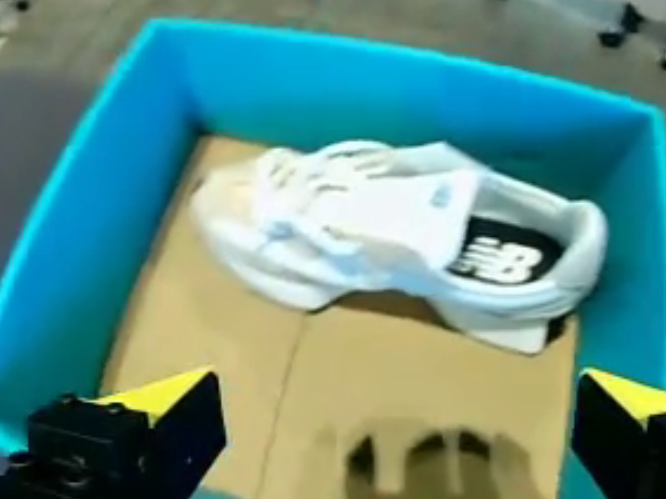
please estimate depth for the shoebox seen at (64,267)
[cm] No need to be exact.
Its depth is about 29 centimetres.

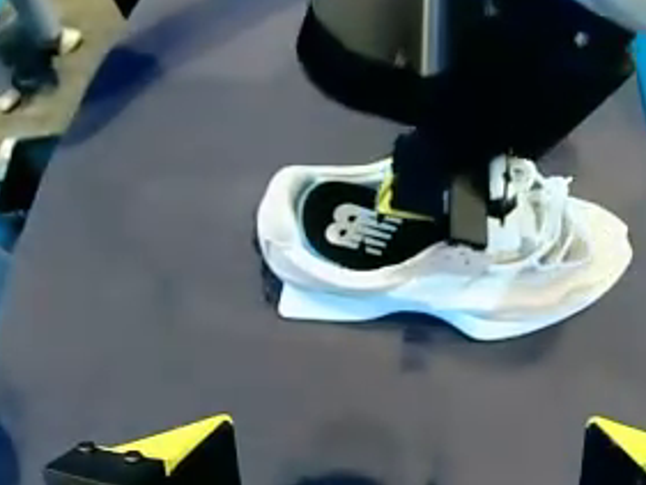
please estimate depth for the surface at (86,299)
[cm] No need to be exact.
Its depth is about 40 centimetres.

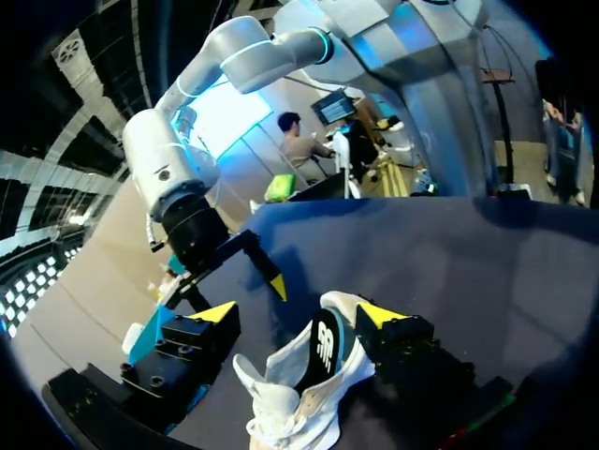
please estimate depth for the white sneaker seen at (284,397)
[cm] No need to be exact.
Its depth is about 12 centimetres.

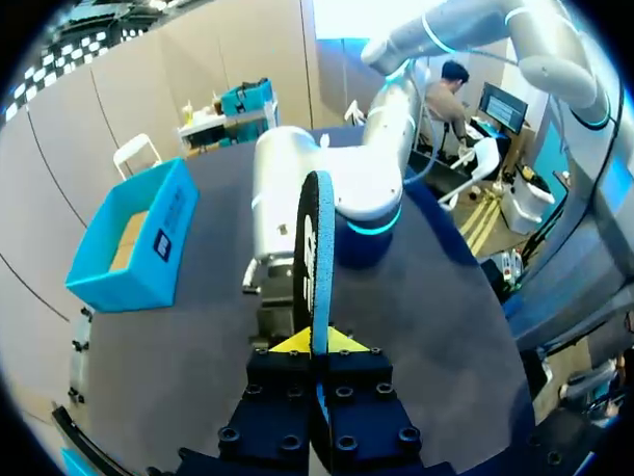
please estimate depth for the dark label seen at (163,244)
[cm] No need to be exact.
Its depth is about 38 centimetres.

